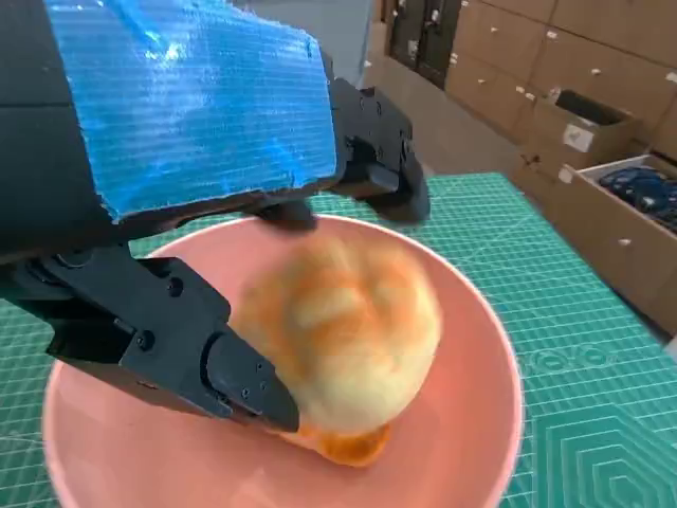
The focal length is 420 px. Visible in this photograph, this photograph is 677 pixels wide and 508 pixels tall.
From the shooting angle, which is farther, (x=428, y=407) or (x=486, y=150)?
(x=486, y=150)

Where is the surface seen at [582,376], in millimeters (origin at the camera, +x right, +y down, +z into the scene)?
(174, 85, 292)

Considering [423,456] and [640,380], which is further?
[640,380]

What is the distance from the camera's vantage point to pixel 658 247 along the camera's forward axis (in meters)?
1.146

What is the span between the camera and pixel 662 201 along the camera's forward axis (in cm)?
123.4

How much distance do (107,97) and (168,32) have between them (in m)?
0.014

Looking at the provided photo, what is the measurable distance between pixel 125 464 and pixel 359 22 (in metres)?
0.862

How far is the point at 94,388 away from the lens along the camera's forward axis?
0.166 metres

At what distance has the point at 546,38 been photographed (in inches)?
66.15

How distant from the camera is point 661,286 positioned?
1160 millimetres

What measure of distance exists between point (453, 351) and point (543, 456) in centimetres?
10.1

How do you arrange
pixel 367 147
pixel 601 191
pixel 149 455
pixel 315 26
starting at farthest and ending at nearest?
pixel 601 191 → pixel 315 26 → pixel 149 455 → pixel 367 147

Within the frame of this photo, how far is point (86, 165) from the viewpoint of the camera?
53mm

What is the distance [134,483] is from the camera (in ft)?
0.534

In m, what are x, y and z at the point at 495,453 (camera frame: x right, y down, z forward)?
(0.064, 0.079, 0.165)

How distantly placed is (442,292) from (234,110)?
0.572 ft

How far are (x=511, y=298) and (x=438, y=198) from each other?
15.0cm

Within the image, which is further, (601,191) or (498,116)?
(498,116)

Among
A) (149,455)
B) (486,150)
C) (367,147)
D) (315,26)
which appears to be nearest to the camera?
(367,147)

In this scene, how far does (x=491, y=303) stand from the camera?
342mm

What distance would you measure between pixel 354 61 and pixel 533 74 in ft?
4.128

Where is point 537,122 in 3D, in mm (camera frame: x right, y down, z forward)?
(767, -514, 1574)

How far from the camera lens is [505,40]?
6.082 feet
